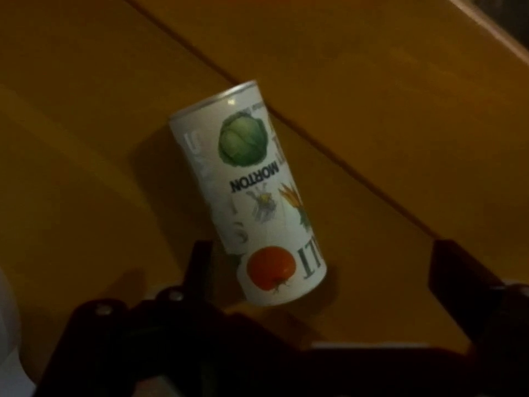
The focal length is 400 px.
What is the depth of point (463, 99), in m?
0.180
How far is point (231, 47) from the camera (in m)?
0.186
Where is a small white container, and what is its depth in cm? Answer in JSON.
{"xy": [221, 127], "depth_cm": 14.8}
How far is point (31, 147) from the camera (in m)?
0.213
